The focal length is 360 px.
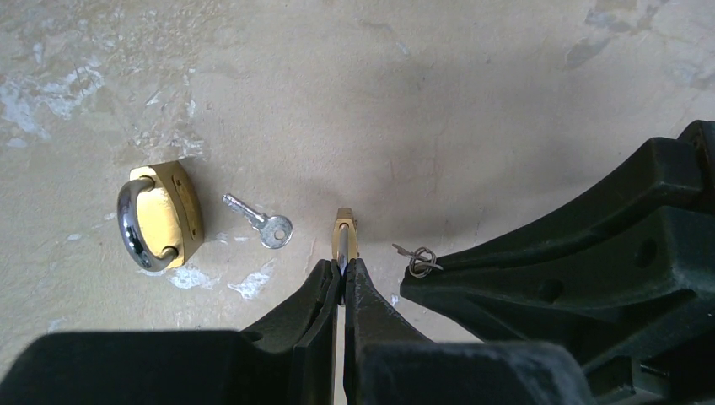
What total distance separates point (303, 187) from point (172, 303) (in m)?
0.101

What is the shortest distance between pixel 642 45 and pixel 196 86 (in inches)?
10.79

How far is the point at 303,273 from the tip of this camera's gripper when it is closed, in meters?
0.077

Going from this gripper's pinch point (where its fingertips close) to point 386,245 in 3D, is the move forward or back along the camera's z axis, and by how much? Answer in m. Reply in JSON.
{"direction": "forward", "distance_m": 0.076}

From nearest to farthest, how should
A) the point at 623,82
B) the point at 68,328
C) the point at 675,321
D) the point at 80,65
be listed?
the point at 675,321 < the point at 80,65 < the point at 68,328 < the point at 623,82

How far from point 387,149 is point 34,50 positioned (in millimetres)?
184

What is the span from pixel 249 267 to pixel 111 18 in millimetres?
145

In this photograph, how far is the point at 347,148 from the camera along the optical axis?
0.210 meters

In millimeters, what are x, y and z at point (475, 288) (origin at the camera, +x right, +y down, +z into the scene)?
(45, 33, 144)

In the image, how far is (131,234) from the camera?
0.132m

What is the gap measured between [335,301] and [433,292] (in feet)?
0.250

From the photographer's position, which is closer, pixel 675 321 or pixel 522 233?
pixel 675 321

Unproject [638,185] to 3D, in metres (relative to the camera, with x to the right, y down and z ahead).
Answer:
(0.080, -0.006, 0.104)

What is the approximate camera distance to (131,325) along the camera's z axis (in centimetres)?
20.6

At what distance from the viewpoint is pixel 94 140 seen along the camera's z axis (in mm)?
186

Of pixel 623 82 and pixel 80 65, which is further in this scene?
pixel 623 82

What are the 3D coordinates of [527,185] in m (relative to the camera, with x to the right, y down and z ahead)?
(0.107, -0.013, 0.234)

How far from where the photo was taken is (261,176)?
0.204m

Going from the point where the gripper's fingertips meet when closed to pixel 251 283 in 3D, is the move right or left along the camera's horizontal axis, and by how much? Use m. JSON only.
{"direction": "left", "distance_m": 0.058}

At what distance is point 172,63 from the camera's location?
7.34 inches

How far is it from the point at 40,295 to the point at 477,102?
0.269 metres

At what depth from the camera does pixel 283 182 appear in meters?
0.207

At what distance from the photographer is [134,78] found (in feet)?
0.606

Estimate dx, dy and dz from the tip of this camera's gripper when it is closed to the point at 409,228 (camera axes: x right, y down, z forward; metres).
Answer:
(0.036, -0.011, 0.076)

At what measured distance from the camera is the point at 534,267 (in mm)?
129

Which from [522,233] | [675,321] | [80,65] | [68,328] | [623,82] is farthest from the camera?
[623,82]

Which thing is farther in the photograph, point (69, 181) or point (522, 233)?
point (69, 181)
